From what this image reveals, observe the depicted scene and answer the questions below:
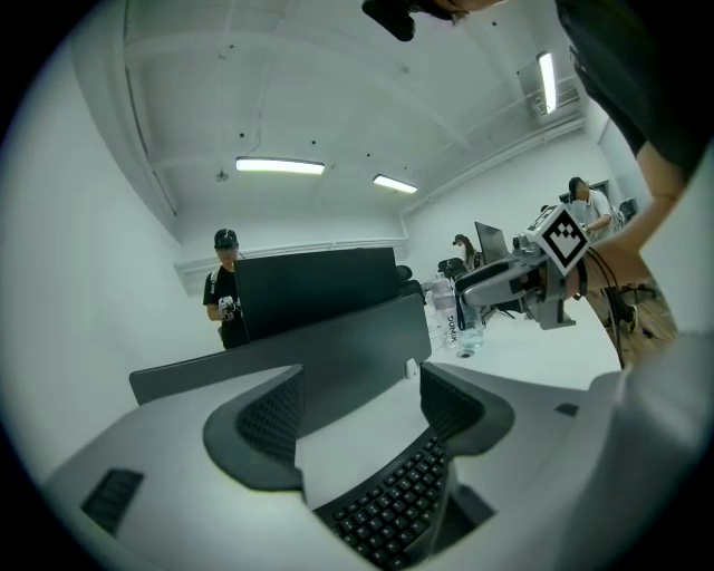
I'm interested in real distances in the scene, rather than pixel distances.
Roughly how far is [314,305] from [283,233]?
3041 mm

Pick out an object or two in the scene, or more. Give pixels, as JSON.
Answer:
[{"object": "keys", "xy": [396, 509]}]

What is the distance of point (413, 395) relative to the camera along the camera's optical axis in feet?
1.282

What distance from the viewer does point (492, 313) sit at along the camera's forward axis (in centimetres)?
74.3

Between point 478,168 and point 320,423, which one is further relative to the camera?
point 478,168

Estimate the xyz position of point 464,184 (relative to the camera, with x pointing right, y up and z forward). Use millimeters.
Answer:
(2367, 2160, 3007)

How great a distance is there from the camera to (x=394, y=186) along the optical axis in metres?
2.983

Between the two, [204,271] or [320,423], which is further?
[204,271]

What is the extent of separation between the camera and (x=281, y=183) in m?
2.737

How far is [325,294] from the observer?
0.531 metres

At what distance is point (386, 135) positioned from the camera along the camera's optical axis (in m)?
2.273

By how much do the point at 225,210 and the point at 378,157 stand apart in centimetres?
305.7

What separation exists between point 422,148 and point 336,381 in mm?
3917

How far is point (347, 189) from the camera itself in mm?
3446

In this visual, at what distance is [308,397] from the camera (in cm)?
31.8

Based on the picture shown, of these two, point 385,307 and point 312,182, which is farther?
point 312,182

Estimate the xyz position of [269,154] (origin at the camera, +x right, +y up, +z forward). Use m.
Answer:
(-1.372, 1.997, 2.049)

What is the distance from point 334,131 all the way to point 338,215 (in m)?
1.836
